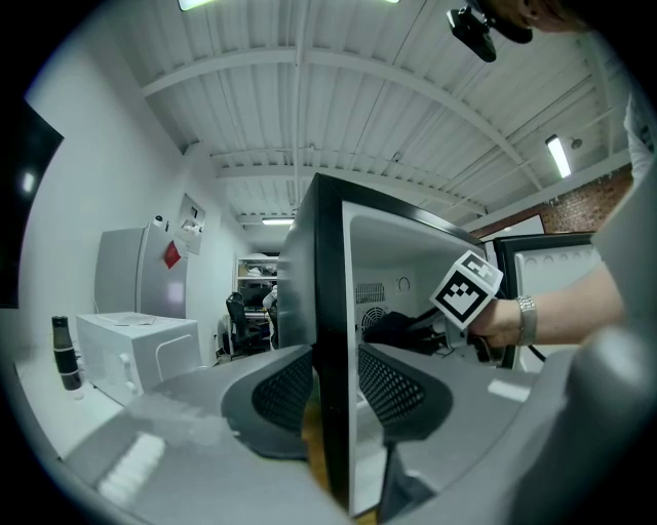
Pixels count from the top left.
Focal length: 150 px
1. i need the depth for the spot at pixel (204, 257)
around 1.76 m
2. Is the spot at pixel (262, 245) more in the foreground than the spot at pixel (236, 140)? (Y/N)
N
3. The spot at pixel (271, 313) is how far from the camera?
around 1.82 m
